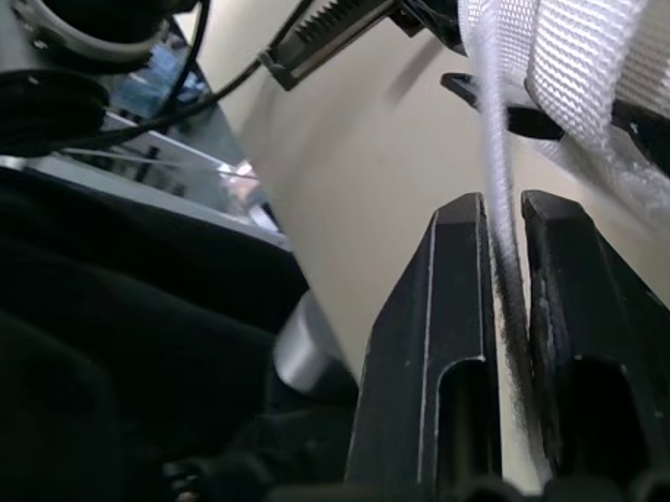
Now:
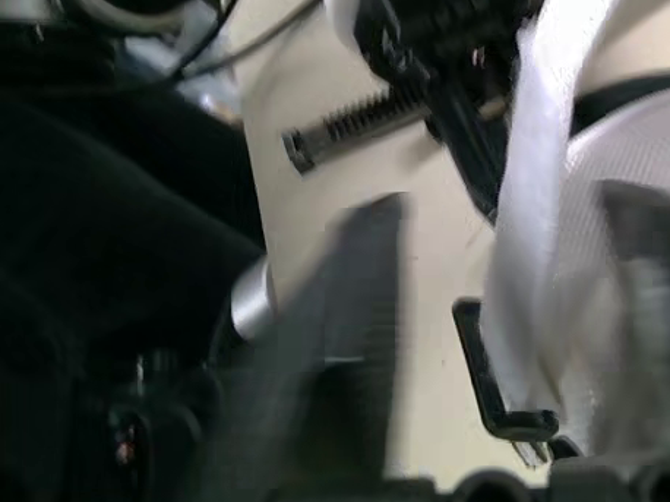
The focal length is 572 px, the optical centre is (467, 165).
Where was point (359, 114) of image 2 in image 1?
[326, 16]
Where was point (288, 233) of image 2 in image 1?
[302, 211]
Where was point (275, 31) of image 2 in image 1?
[251, 57]
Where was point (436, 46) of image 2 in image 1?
out of view
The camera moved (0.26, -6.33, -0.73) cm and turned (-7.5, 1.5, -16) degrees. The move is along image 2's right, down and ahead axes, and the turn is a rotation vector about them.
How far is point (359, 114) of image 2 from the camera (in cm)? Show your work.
Same point in image 1: (326, 16)
Lens distortion: small
Without the rotation = (326, 16) rotated by (7.5, -1.5, 16) degrees = (363, -105)
Parallax in y = -105 - 114 = -219 px
Pixels from centre = -105 - 165 = -270 px
Depth = (focal length × move down - pixels from centre × move ahead) / parallax = (572 × (-6.33) - (-270) × (-0.73)) / (-219) = (-3620.76 - 197.1) / (-219) = -3817.86 / (-219) = 17.4 cm
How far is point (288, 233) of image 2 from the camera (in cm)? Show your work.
Same point in image 1: (302, 211)
Lens distortion: small
Without the rotation = (302, 211) rotated by (7.5, -1.5, 16) degrees = (289, 87)
Parallax in y = 87 - 233 = -146 px
Pixels from centre = 87 - 165 = -78 px
Depth = (focal length × move down - pixels from centre × move ahead) / parallax = (572 × (-6.33) - (-78) × (-0.73)) / (-146) = (-3620.76 - 56.94) / (-146) = -3677.7 / (-146) = 25.2 cm
